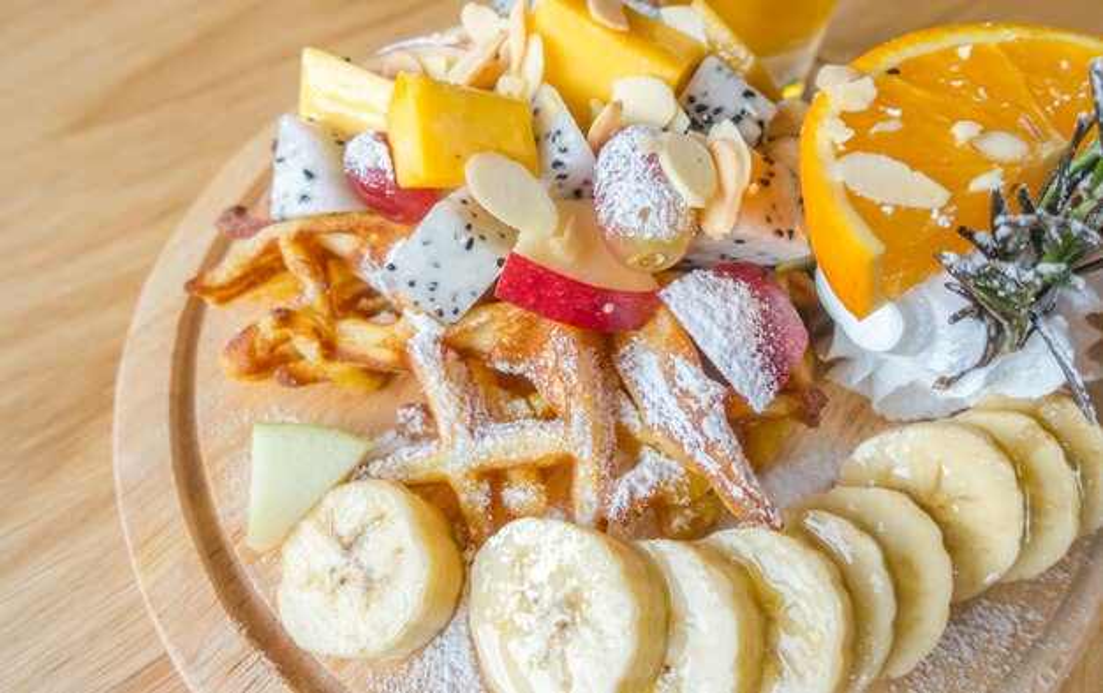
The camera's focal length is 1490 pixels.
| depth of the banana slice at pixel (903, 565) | 26.1 cm |
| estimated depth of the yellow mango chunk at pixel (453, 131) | 27.8 cm |
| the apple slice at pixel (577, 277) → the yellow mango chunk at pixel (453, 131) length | 3.6 cm |
